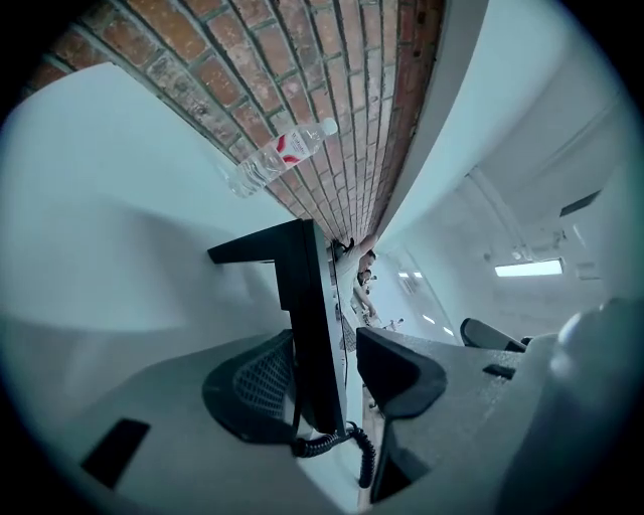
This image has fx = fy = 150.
Let me know the depth of the spot at x=351, y=225. Answer in cm. Roughly is fine. Use a full sentence. Measured from the camera, the spot at x=351, y=225 is 138 centimetres away.
Is the separation between the spot at x=343, y=279 and the camera under 72 centimetres? no
which one is more distant the spot at x=265, y=328 or the spot at x=426, y=256
Use a full sentence. Of the spot at x=265, y=328 and the spot at x=426, y=256, the more distant from the viewpoint is the spot at x=426, y=256.
From the camera, how far is the spot at x=200, y=147, in cm? Roughly is fine. Use a full sentence. Judging by eye, the spot at x=200, y=147 is 20 centimetres from the camera.
Say the depth of the spot at x=454, y=207. Answer in cm. Roughly is fine. Use a full sentence. The distance between the lens and the spot at x=454, y=207 is 219 centimetres.
Distance of the spot at x=211, y=219 from the lens, in cm? Roughly is fine. Use a full sentence. The z-distance from the camera to the spot at x=211, y=219 is 16 centimetres.
What distance separates the spot at x=454, y=207 from the spot at x=211, y=219, in cm? Roughly is fine. Use a full sentence. The segment joining the spot at x=454, y=207 and the spot at x=211, y=219 has a length of 334 centimetres.
